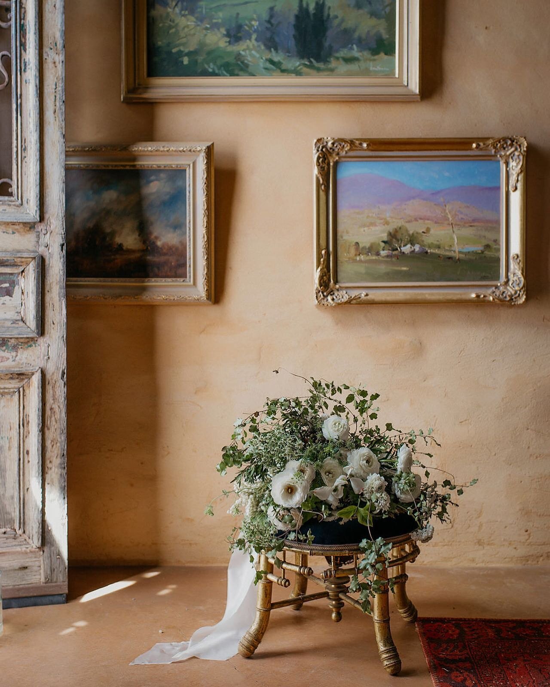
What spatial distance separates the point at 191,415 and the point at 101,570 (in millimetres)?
949

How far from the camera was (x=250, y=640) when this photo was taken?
240 centimetres

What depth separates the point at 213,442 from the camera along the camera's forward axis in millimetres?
3287

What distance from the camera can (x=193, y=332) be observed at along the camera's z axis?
10.7 feet

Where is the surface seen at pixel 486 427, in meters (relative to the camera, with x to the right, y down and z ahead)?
(1.13, 0.45, 3.27)

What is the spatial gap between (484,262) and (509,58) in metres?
1.07

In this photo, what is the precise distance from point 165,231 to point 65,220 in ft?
1.68

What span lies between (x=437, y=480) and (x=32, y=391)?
6.92ft

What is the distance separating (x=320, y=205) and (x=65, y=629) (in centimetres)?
233

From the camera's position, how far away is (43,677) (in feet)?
7.44

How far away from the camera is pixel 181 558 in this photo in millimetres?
3301

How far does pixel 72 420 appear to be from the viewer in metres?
3.29

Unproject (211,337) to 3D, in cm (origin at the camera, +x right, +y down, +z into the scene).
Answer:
(-34, -3, 327)

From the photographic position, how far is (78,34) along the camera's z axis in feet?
10.5

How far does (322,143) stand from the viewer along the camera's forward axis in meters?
3.16

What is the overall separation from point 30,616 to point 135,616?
18.9 inches

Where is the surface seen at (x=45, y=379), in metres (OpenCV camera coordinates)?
(-1.09, 0.17, 2.92)

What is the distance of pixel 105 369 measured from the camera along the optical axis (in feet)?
10.8
